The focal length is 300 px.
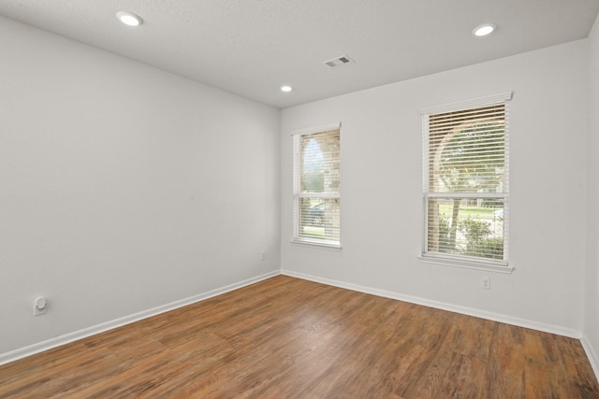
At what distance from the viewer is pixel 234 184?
4.21 m

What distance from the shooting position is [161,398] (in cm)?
193

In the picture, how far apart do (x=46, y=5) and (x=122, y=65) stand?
822 millimetres

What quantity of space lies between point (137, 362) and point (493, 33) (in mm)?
3996

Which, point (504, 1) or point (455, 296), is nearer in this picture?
point (504, 1)

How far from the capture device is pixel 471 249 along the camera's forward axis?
130 inches

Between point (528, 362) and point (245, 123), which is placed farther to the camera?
point (245, 123)

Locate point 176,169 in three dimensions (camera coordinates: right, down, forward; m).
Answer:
(-1.43, -0.35, 3.50)

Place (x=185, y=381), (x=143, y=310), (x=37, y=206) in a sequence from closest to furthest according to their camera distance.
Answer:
(x=185, y=381), (x=37, y=206), (x=143, y=310)

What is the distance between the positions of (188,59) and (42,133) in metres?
1.46

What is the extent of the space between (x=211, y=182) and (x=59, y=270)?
180 centimetres

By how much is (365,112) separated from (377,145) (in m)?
0.48

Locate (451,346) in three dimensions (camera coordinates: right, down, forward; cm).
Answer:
(131, 127, 260)

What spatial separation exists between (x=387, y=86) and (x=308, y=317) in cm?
293

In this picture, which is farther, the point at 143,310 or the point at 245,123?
the point at 245,123

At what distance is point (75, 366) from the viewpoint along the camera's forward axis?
2.29 m

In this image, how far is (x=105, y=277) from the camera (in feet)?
9.53

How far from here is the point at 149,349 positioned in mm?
2539

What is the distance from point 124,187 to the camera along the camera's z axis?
3.04 metres

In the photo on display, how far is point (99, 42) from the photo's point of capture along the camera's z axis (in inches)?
108

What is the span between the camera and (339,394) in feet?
6.46

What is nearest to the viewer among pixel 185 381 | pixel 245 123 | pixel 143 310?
pixel 185 381

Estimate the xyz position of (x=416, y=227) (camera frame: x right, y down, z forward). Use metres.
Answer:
(1.40, 0.34, 3.60)
